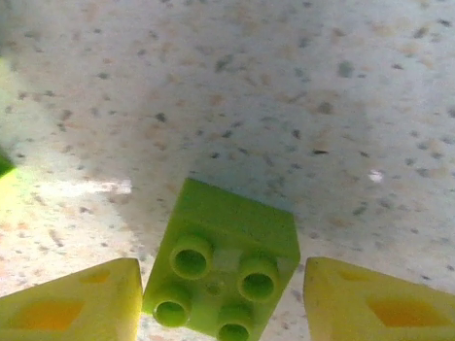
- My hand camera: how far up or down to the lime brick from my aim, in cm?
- Up 0.4 cm
